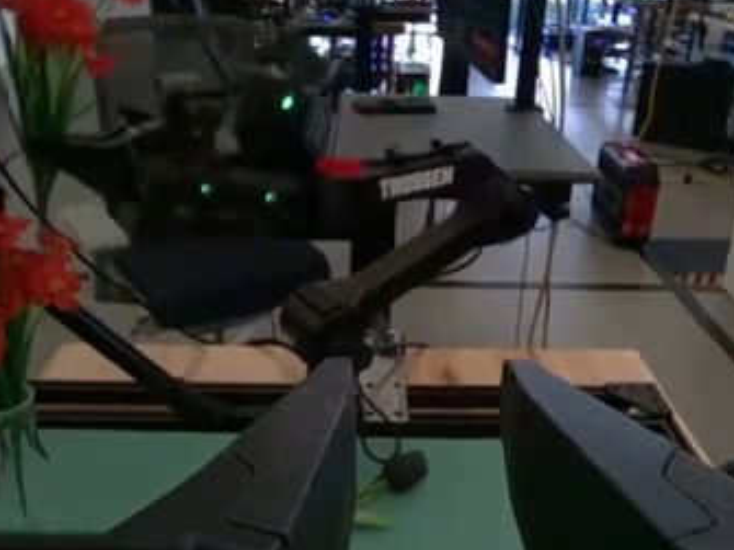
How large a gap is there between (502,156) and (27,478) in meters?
0.904

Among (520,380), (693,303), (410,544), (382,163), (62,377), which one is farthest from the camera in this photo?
(693,303)

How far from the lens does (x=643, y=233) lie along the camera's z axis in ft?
11.100

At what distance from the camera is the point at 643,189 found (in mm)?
3302

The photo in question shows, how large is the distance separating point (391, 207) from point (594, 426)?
68.8 centimetres

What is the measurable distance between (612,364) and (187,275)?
1091 mm

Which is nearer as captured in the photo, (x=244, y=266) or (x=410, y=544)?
(x=410, y=544)

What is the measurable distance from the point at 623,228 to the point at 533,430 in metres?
3.492

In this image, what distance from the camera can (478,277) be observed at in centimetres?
308.1

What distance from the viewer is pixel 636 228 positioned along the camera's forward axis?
337.1 centimetres

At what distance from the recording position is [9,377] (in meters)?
0.554

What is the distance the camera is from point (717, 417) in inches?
87.72

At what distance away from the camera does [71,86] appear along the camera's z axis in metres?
0.526

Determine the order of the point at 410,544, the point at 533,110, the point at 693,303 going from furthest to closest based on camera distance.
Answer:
1. the point at 693,303
2. the point at 533,110
3. the point at 410,544

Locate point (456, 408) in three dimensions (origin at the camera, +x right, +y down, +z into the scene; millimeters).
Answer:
(101, 150, 806)

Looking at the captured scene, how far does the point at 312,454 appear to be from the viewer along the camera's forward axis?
75 millimetres

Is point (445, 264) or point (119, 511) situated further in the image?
point (445, 264)

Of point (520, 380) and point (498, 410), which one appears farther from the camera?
point (498, 410)

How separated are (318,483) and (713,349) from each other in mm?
2823

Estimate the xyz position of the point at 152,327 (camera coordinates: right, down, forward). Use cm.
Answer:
(-51.4, 12.5, 170.8)

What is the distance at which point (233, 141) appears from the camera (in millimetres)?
587

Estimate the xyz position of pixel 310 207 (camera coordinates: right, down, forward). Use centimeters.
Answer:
(-5.1, -6.2, 64.6)

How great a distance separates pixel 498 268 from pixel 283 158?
2620 millimetres
